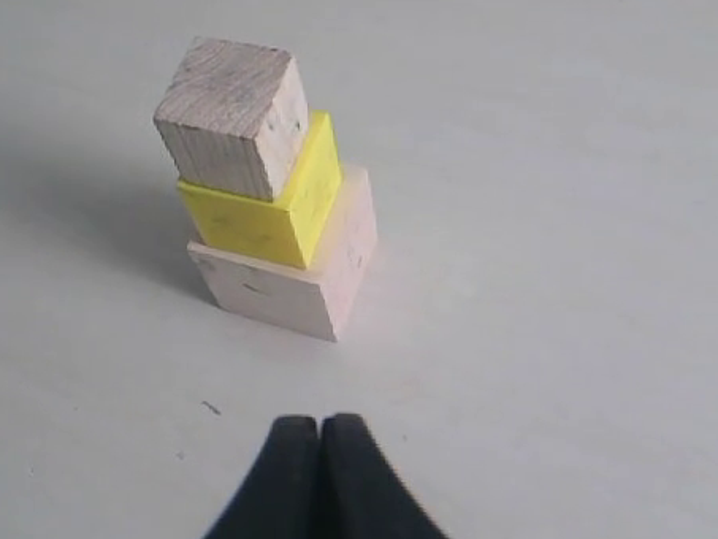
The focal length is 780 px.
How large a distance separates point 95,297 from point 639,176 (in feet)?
1.186

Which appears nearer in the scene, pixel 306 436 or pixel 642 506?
pixel 306 436

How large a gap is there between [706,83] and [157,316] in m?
0.395

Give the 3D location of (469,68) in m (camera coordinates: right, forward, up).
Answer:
(0.080, 0.569, 0.145)

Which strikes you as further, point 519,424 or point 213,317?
point 213,317

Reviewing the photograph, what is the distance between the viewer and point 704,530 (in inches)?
16.00

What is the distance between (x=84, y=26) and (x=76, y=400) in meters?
0.335

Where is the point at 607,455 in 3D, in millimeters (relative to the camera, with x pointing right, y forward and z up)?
(131, 429, -99)

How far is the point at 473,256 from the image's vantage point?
0.495 metres

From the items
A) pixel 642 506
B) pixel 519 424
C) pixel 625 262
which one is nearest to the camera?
pixel 642 506

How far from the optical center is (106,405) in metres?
0.475

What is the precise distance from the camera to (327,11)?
61.5 cm

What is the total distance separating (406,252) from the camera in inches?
19.76

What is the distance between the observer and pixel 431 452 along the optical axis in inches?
17.29

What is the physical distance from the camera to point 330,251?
41.6 centimetres

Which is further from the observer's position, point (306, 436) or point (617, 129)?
point (617, 129)

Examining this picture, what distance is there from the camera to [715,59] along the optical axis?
0.548 metres

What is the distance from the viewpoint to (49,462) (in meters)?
0.462

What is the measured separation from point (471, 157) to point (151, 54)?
0.901 ft

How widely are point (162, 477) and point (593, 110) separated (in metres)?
0.366

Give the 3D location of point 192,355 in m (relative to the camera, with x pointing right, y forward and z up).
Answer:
(-0.104, 0.485, -0.054)

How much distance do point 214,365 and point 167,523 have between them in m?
0.096

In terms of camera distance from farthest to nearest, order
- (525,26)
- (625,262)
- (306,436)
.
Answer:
(525,26) → (625,262) → (306,436)
